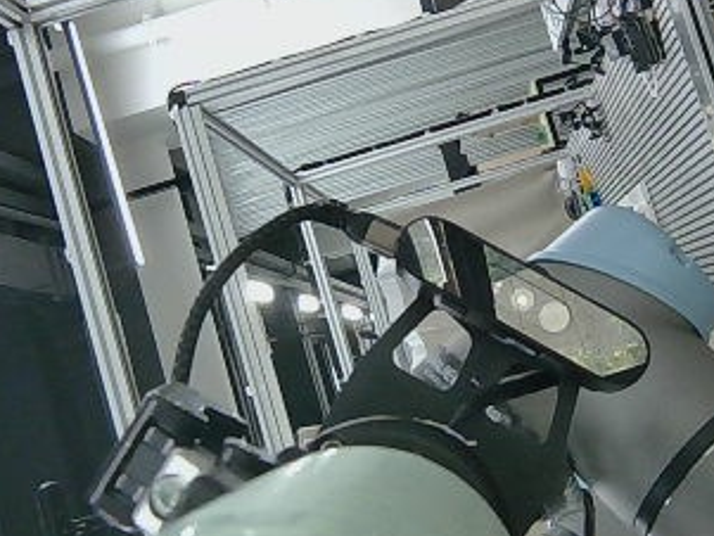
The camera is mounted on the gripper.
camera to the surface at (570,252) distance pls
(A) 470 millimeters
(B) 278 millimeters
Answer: A
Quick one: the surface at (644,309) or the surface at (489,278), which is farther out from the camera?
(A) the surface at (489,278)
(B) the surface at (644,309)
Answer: B
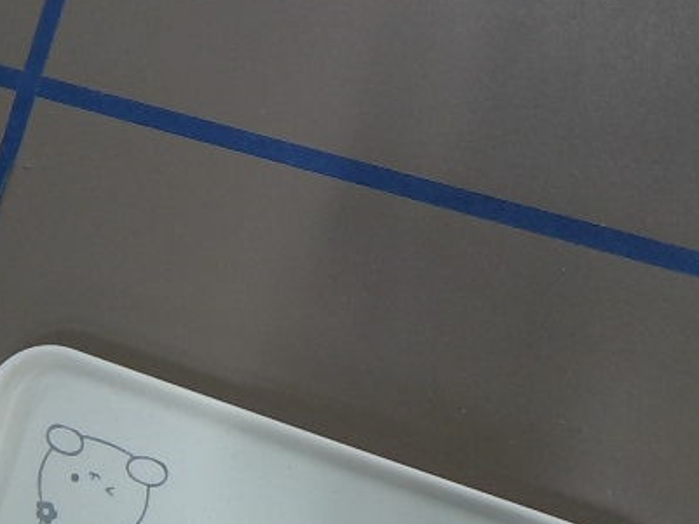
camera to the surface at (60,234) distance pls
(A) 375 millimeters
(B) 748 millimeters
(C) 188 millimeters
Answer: A
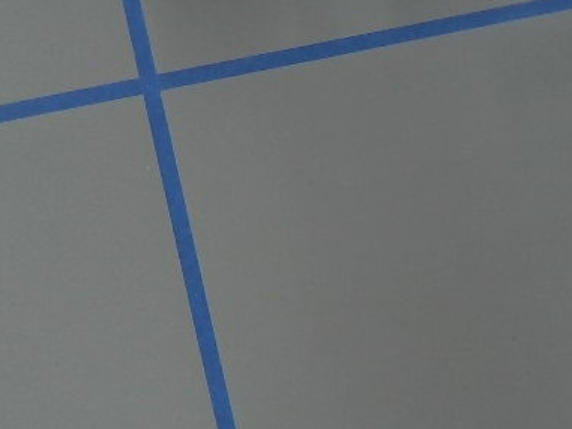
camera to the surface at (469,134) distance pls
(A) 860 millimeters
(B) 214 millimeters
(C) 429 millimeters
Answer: C
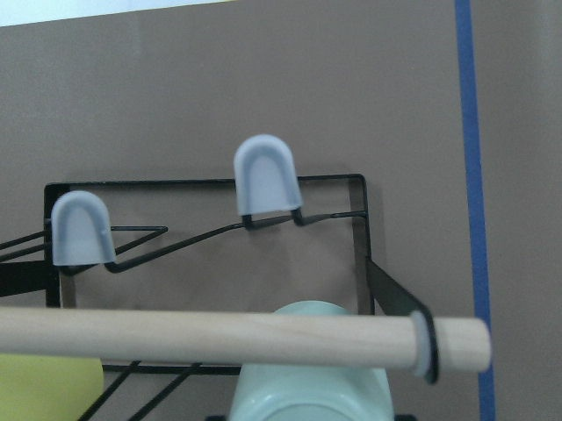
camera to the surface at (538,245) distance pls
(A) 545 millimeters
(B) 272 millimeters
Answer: B
